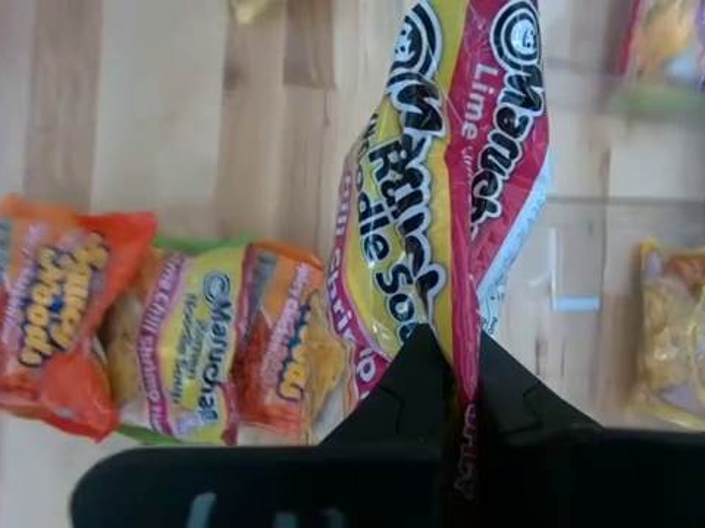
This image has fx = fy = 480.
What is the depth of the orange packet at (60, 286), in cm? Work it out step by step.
True size ≈ 12.9 cm
Opposite edges: (34, 419), (76, 213)
Size in the image = √((76 - 34)² + (419 - 213)²) = 210 px
Distance = focal length · true size / size in the image = 480 · 12.9 / 210 = 29.5 cm
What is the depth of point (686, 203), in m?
0.392
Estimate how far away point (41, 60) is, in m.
0.332
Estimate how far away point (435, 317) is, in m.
0.091
